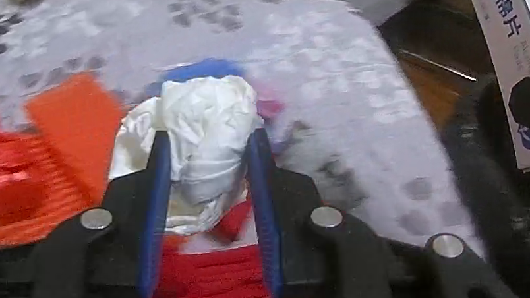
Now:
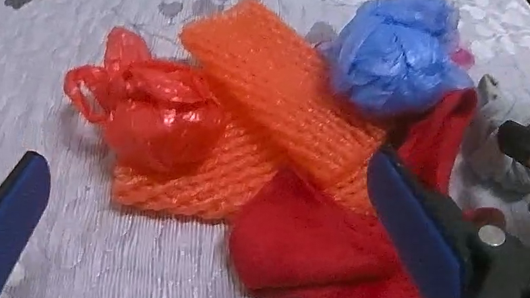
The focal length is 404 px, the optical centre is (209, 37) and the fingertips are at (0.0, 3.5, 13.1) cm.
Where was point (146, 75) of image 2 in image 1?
out of view
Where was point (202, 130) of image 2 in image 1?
[29, 186]
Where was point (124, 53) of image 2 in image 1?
out of view
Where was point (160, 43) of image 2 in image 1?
[17, 112]
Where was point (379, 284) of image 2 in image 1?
out of view
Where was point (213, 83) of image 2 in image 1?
[48, 146]
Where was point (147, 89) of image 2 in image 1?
out of view
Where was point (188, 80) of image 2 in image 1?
[19, 147]
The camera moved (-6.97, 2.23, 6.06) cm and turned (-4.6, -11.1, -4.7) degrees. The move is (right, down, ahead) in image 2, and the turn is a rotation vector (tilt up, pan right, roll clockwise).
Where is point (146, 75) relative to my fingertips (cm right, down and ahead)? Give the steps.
Match in image 1: out of view, so can't triangulate
Estimated depth: about 18.5 cm
Right of the camera = (x - centre x) * depth / focal length = (146 - 209) * 18.5 / 404 = -2.9 cm
Down from the camera = (y - centre y) * depth / focal length = (75 - 37) * 18.5 / 404 = 1.7 cm
From the fingertips = (right, down, depth) - fingertips = (-2.9, 1.7, 18.5) - (0.0, 3.5, 13.1) = (-2.9, -1.8, 5.4) cm
Between the fingers? no
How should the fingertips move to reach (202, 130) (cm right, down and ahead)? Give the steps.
Match in image 1: (29, 186)
Lens distortion: too large to triangulate
Estimated depth: about 18.1 cm
Right of the camera = (x - centre x) * depth / focal length = (202 - 209) * 18.1 / 404 = -0.3 cm
Down from the camera = (y - centre y) * depth / focal length = (130 - 37) * 18.1 / 404 = 4.2 cm
From the fingertips = (right, down, depth) - fingertips = (-0.3, 4.2, 18.1) - (0.0, 3.5, 13.1) = (-0.3, 0.7, 5.0) cm
Between the fingers? no
